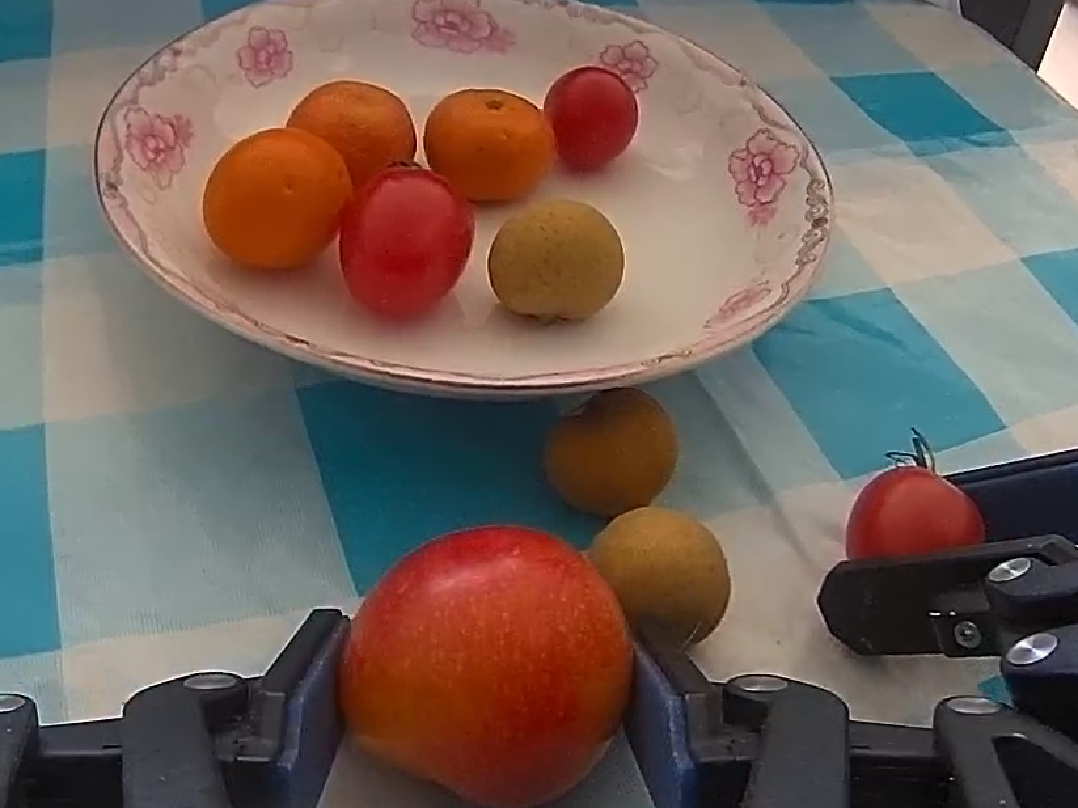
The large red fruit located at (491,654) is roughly 3.9 cm across.
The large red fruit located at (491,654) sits 12.4 cm from the camera.
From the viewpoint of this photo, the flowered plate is 26.1 cm away.
